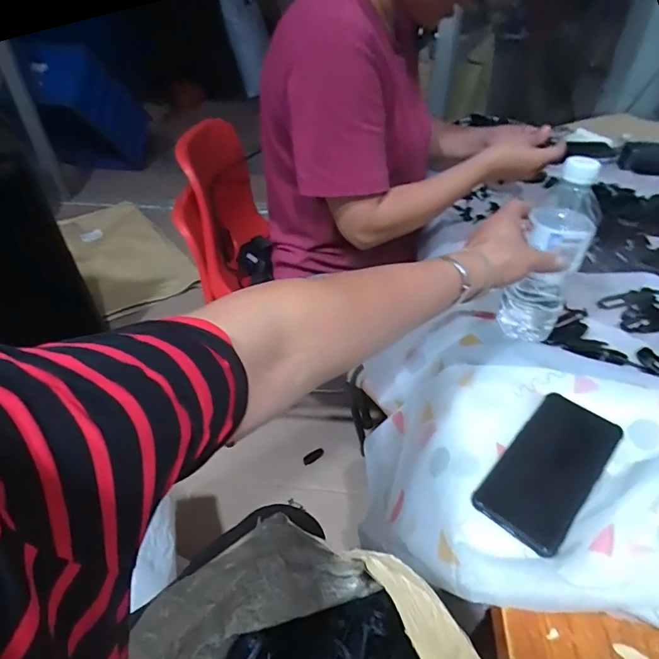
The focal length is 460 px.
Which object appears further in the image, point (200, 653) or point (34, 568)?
point (200, 653)

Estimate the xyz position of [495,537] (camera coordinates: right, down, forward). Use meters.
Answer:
(0.140, 0.175, 0.388)

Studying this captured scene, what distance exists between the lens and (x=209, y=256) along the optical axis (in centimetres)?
100.3

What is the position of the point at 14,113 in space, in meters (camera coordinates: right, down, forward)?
(-1.328, -0.911, 1.940)

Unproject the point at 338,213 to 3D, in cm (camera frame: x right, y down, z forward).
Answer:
(1.2, -16.3, 64.6)

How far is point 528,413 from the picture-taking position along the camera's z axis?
468 mm

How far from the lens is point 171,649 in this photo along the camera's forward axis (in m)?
0.353

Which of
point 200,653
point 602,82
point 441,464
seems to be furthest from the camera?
point 602,82

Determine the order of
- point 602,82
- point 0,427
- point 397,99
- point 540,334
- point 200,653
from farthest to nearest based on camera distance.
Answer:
1. point 602,82
2. point 397,99
3. point 540,334
4. point 200,653
5. point 0,427

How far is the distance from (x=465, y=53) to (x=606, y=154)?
76.8 centimetres

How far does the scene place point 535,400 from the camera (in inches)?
18.79

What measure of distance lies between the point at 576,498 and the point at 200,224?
79.9cm

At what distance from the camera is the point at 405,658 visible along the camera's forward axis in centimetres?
40.7

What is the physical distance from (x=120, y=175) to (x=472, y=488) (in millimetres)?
2042

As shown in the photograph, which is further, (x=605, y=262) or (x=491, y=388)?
(x=605, y=262)

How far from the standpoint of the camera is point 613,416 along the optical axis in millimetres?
456

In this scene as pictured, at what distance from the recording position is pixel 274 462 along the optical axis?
109.7 cm

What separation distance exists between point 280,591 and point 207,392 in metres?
0.233

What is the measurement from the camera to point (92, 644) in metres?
0.198

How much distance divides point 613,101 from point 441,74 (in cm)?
66.5

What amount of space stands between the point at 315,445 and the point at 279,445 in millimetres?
89

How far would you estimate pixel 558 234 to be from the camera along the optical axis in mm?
472

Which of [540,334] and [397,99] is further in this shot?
[397,99]
